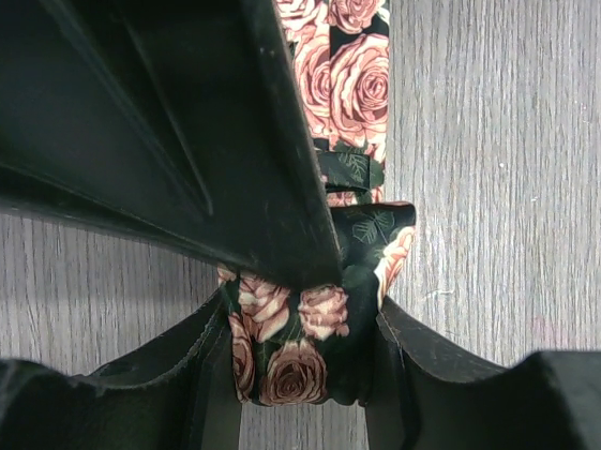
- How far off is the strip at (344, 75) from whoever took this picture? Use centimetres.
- 11.5 cm
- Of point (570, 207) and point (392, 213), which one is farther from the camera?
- point (570, 207)
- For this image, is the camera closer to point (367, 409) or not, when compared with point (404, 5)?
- yes
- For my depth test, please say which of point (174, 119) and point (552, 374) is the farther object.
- point (174, 119)
